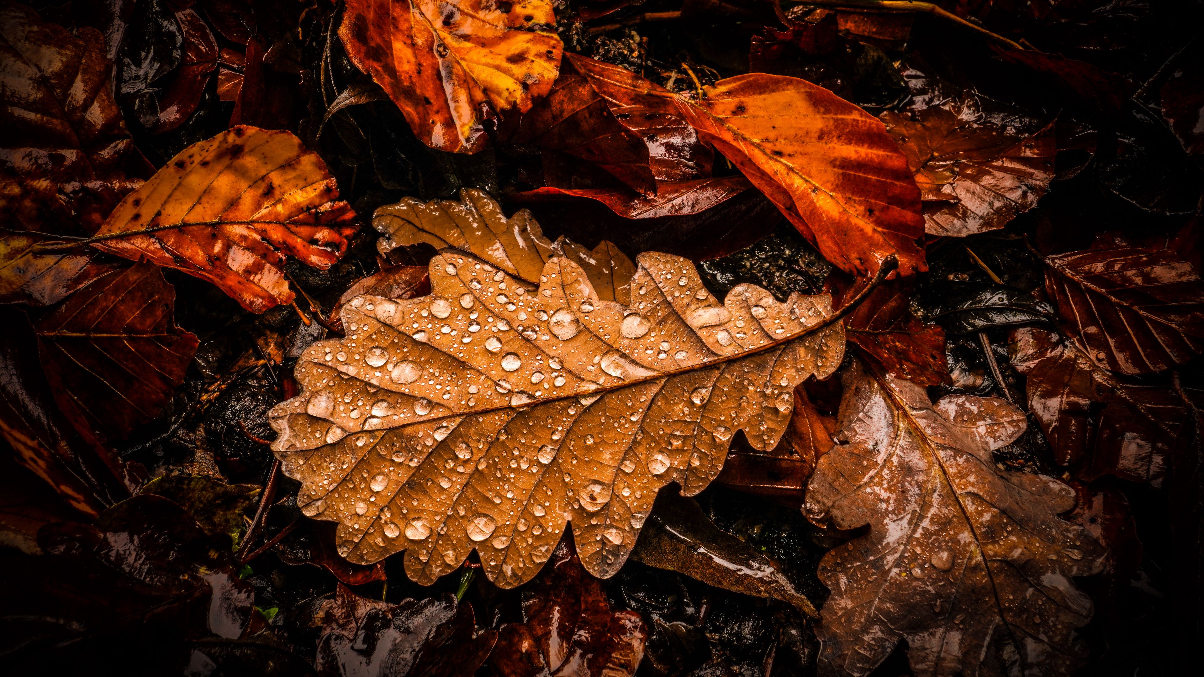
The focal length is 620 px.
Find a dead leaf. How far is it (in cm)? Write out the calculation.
Pixel: (536, 407)
Opposite edges: (286, 465), (839, 340)
Size in the image = √((839 − 286)² + (465 − 340)²) = 567 px
Real size ≈ 10.0 cm
Depth = focal length × real size / size in the image = 620 × 10.0 / 567 = 10.9 cm
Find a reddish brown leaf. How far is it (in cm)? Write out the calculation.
Pixel: (235, 213)
Opposite edges: (105, 223), (351, 208)
Size in the image = √((351 − 105)² + (223 − 208)²) = 246 px
Real size ≈ 4.9 cm
Depth = focal length × real size / size in the image = 620 × 4.9 / 246 = 12.3 cm
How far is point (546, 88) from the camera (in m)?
0.117
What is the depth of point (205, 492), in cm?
12.1
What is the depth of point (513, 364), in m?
0.110
